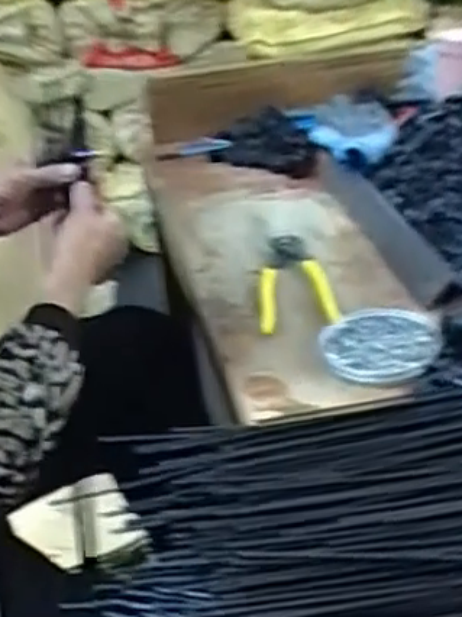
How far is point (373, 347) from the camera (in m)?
0.672
